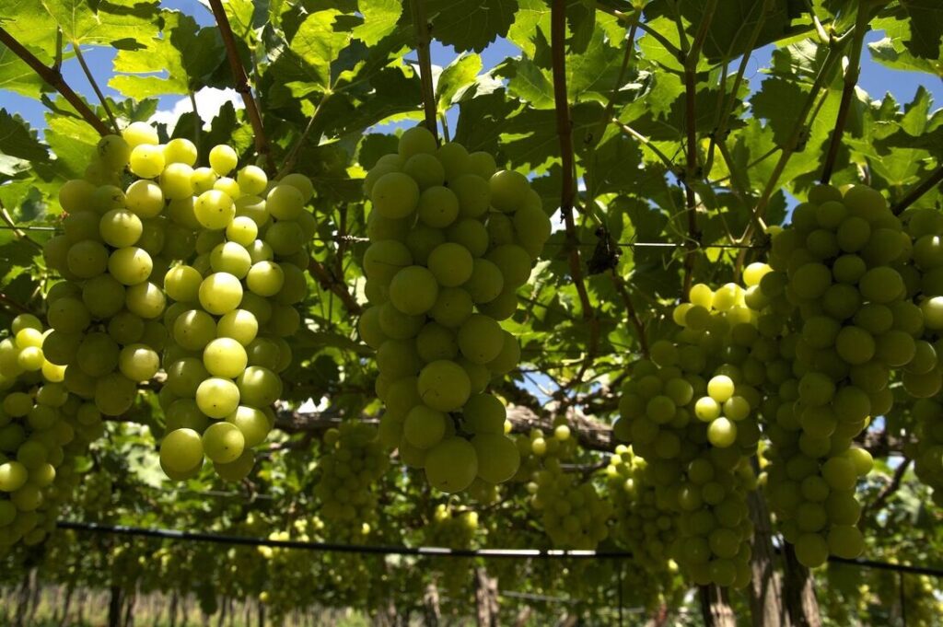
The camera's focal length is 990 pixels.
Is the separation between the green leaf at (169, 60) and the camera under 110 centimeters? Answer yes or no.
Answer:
Yes
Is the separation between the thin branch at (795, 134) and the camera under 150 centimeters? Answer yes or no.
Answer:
Yes
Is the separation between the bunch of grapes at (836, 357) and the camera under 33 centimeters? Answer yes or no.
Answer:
No
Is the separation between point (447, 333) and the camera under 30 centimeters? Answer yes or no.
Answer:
No
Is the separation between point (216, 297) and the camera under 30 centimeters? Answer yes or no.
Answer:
No
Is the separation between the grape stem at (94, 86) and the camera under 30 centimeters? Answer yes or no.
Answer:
No
